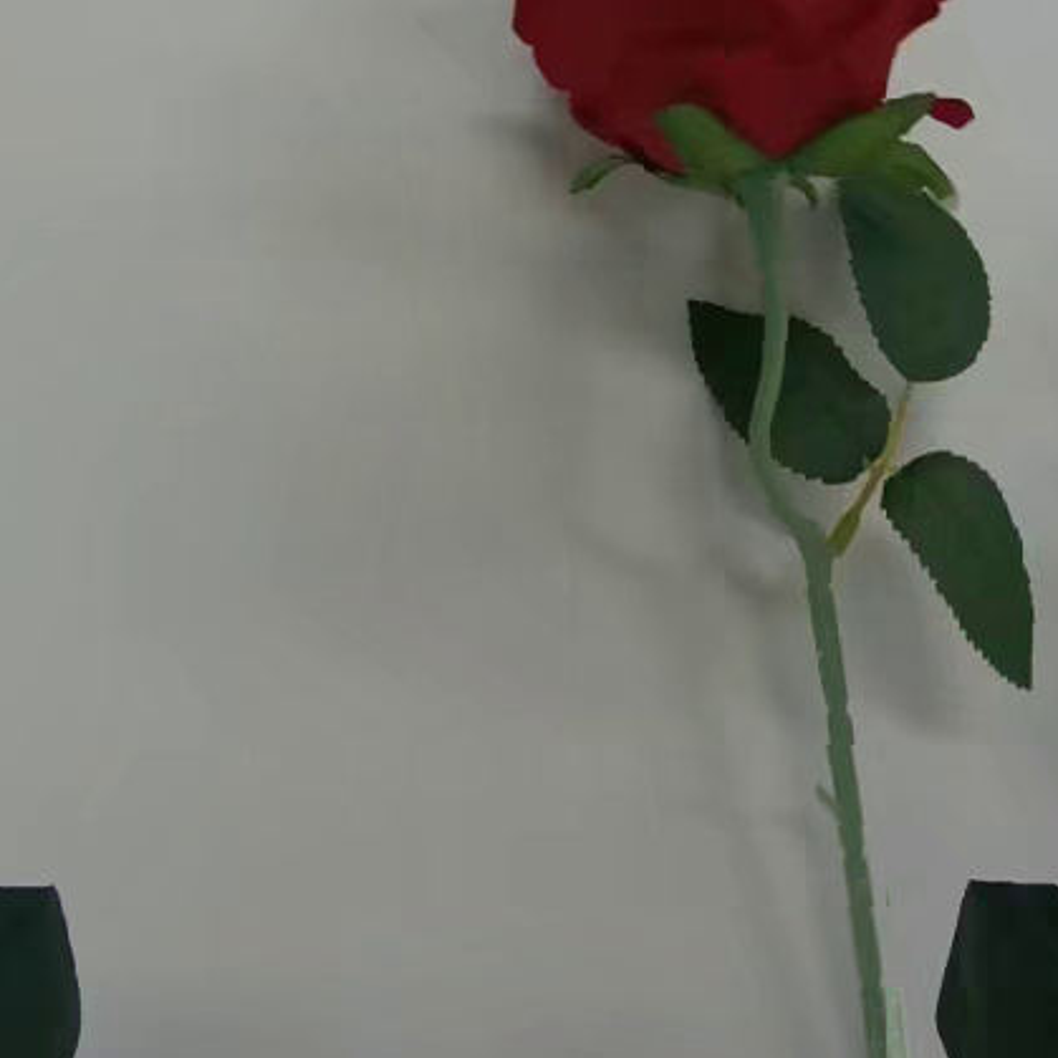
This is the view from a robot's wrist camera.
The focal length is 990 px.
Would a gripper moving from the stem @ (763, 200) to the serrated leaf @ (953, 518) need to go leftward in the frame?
no
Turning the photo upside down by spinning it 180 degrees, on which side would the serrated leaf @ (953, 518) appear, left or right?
left
